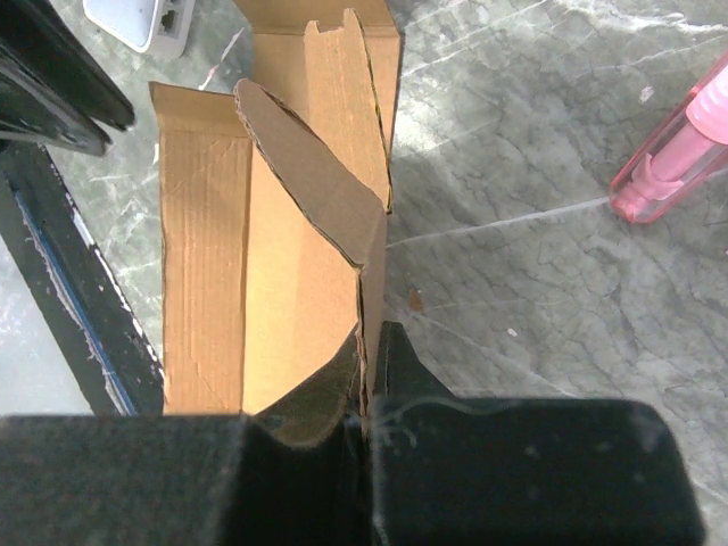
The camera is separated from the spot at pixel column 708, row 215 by 0.165 m.
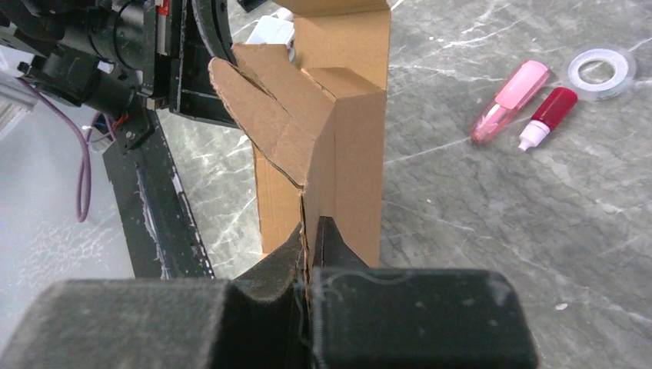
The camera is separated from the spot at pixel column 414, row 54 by 0.362 m.
